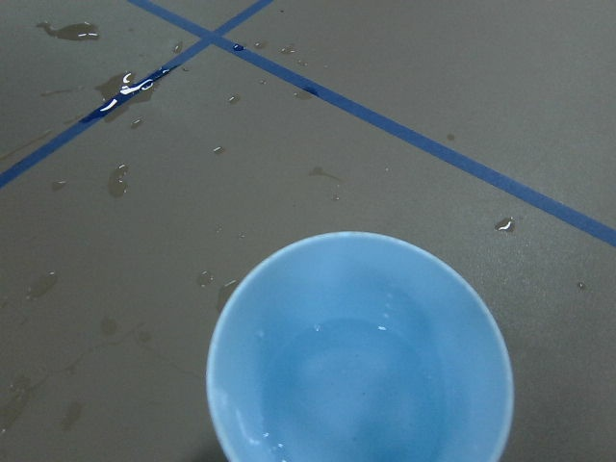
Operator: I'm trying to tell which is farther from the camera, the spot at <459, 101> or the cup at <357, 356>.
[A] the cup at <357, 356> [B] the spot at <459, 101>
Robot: [B]
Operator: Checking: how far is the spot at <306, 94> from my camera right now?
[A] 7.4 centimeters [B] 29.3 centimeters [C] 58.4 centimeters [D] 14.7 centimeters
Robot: [B]
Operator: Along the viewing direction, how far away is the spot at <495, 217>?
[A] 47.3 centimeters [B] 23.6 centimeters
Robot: [B]
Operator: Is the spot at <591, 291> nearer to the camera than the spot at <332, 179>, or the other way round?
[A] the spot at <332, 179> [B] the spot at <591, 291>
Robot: [B]
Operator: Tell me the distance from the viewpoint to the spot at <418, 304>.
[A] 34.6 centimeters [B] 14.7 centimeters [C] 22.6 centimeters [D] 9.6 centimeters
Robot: [B]
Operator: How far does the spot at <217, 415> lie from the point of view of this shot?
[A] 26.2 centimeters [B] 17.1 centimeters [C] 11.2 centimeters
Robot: [C]
